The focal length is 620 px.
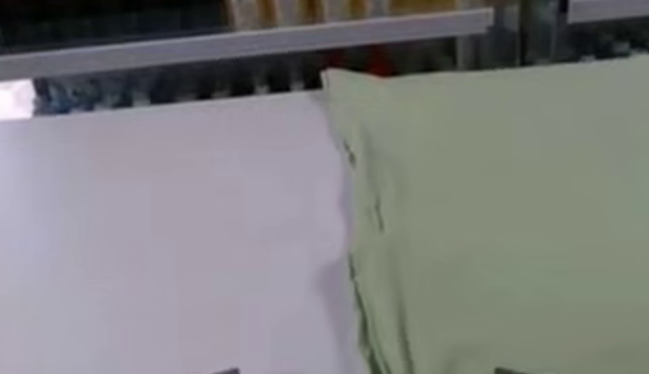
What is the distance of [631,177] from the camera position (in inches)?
14.38

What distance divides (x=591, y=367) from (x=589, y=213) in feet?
0.390

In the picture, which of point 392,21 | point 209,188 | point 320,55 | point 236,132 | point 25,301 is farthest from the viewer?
point 320,55

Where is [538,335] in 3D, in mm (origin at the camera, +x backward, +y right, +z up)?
(-256, 90, -63)

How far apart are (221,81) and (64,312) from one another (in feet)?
3.394

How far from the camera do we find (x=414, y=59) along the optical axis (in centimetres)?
127.4

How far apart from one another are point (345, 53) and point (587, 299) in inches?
39.94

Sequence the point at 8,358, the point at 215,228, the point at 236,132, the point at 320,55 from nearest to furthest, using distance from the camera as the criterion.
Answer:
1. the point at 8,358
2. the point at 215,228
3. the point at 236,132
4. the point at 320,55

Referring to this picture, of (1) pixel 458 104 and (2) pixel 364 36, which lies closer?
(1) pixel 458 104

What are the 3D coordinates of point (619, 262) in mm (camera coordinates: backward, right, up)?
(-296, 143, -36)

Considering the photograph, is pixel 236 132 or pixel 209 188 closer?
pixel 209 188

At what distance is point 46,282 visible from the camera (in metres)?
0.319

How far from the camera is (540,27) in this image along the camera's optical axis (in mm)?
935

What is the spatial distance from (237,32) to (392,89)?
56.5cm

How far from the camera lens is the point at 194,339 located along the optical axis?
27.2cm

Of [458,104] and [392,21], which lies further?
[392,21]

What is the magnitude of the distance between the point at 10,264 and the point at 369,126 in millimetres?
252

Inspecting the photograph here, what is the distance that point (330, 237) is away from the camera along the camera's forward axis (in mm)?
336

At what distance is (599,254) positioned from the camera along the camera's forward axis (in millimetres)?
303

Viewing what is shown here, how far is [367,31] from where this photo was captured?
1024mm

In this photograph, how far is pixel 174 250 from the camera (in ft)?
1.108

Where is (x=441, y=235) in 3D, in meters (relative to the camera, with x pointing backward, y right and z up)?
(-0.329, 0.062, -0.026)

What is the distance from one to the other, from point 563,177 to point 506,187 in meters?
0.035
